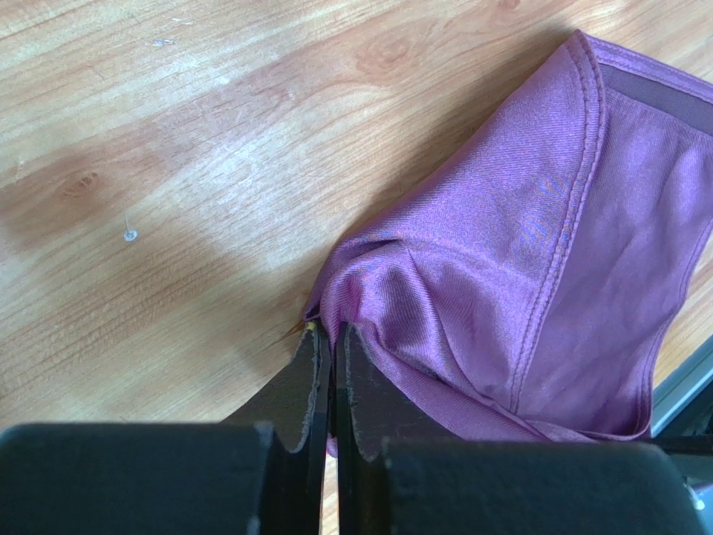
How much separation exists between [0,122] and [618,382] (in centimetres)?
28.8

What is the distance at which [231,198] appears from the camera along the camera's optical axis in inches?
4.95

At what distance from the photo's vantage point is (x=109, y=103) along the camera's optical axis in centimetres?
10.4

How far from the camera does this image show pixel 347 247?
0.492 ft

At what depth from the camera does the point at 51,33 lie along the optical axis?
9.4 centimetres

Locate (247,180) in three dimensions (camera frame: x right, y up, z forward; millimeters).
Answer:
(-29, 23, 126)

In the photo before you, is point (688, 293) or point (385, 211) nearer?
point (385, 211)

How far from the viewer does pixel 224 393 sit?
5.68 inches

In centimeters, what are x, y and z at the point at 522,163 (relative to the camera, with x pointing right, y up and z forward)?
(5.8, 3.7, 17.2)

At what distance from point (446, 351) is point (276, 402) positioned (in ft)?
0.34

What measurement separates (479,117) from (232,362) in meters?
0.11

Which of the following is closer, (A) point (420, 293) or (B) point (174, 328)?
(B) point (174, 328)

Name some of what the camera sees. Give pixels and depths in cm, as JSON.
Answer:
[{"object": "napkin", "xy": [525, 244], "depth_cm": 18.6}]

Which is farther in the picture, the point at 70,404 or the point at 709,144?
the point at 709,144

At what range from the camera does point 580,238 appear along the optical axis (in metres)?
0.21

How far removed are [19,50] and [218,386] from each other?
97mm

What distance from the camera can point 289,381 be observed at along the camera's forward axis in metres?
0.10

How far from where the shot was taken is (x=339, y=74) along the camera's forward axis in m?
0.13
